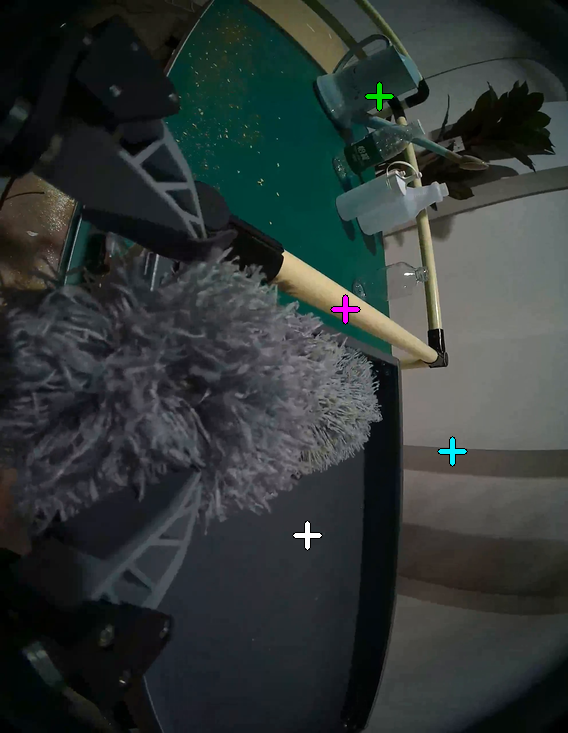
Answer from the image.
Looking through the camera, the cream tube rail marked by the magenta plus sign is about 259mm away.
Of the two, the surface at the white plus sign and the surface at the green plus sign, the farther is the surface at the green plus sign.
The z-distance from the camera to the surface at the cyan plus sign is 1406mm.
